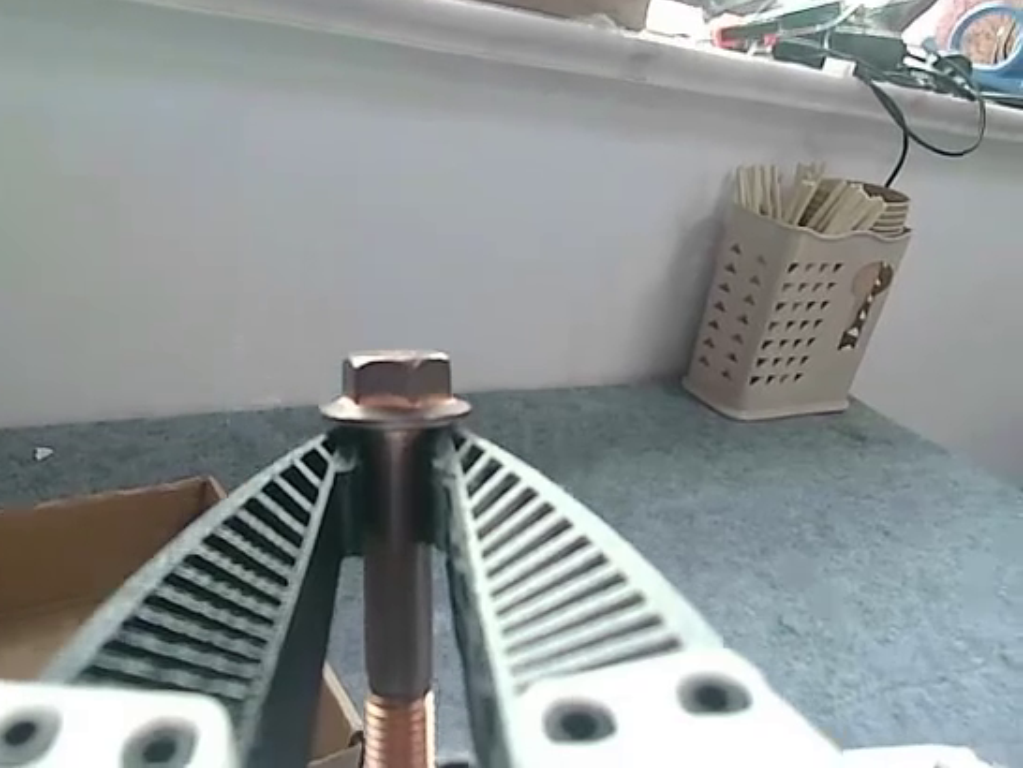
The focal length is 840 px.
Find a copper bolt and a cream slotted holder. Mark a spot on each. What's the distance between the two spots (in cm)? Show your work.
Copper bolt: pixel (396, 562), depth ≈ 11.2 cm
Cream slotted holder: pixel (795, 310), depth ≈ 64.1 cm
Offset in the image plane ≈ 28.7 cm
Depth offset = 64.1 − 11.2 = 52.9 cm
Straight-line distance = √(offset in the image plane² + depth offset²) = √(28.7² + 52.9²) = 60.2 cm
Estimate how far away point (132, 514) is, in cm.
36.6
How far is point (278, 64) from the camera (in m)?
0.454
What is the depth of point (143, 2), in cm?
41.2
